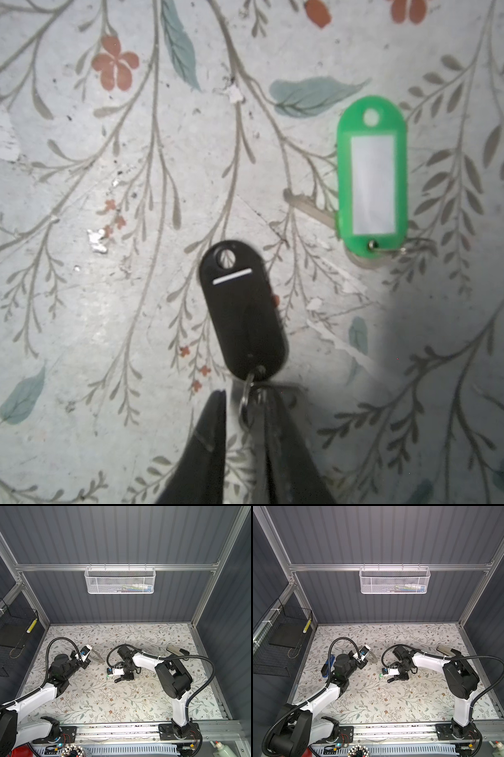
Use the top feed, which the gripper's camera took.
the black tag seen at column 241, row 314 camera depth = 10 centimetres
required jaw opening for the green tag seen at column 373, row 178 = 2 centimetres
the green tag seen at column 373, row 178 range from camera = 9 centimetres
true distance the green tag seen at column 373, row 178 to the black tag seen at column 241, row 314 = 6 centimetres
